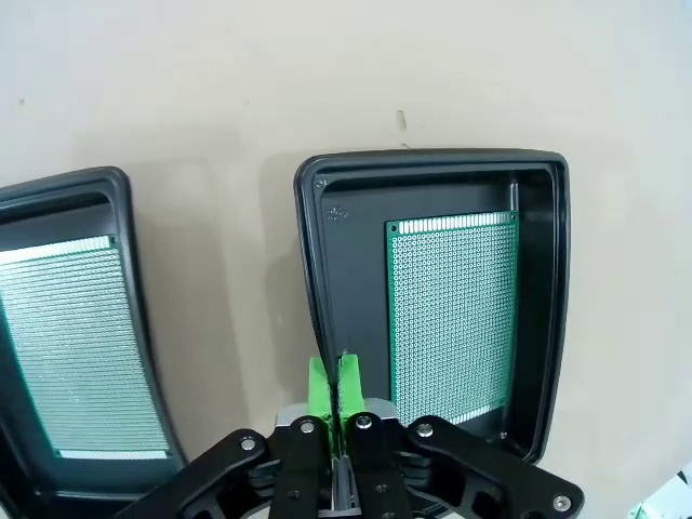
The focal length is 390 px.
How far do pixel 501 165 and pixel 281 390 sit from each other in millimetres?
145

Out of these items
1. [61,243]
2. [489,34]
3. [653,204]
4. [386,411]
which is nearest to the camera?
[386,411]

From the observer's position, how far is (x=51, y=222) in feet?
0.470

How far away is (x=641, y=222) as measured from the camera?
0.229m

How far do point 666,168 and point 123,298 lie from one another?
1.238 feet

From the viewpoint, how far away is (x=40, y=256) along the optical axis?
0.145 m

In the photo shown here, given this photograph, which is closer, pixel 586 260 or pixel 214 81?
pixel 214 81

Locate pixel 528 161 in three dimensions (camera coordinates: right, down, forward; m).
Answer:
(0.080, -0.045, 0.155)

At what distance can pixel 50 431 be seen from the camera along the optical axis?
156 mm

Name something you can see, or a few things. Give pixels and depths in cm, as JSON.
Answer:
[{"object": "board", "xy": [454, 313], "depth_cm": 18.4}]

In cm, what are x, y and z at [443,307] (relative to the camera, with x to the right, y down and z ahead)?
(4.7, 2.0, 18.2)

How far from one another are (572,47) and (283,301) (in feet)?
0.770

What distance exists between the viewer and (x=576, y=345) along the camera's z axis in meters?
0.229

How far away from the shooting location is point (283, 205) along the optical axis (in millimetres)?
170

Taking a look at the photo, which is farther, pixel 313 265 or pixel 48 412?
pixel 48 412

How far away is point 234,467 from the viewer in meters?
0.085

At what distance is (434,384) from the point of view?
0.621 feet

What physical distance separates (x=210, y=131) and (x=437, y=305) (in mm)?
131
